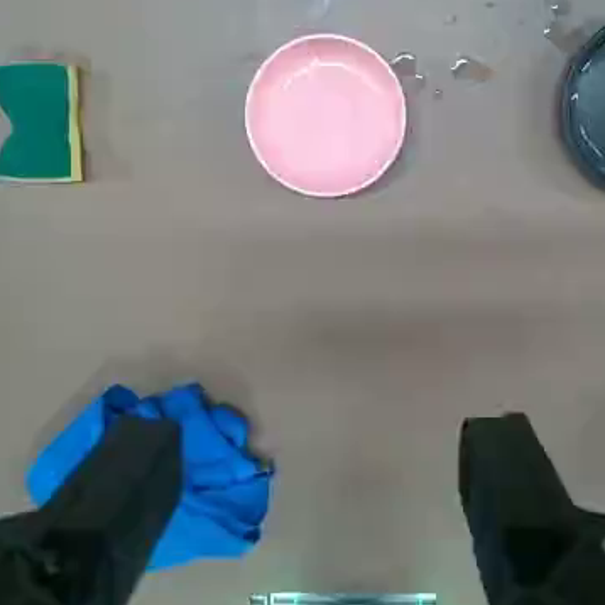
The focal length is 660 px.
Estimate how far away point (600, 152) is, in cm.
60.1
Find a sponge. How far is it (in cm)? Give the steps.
Location: (38, 122)
Edge pixels: (33, 61), (40, 181)
Size in the image = √((40 − 33)² + (181 − 61)²) = 120 px
Actual size ≈ 10.6 cm
Distance from the camera = focal length × actual size / size in the image = 660 × 10.6 / 120 = 58.3 cm
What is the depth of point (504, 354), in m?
0.64
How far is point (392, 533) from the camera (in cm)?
67.8
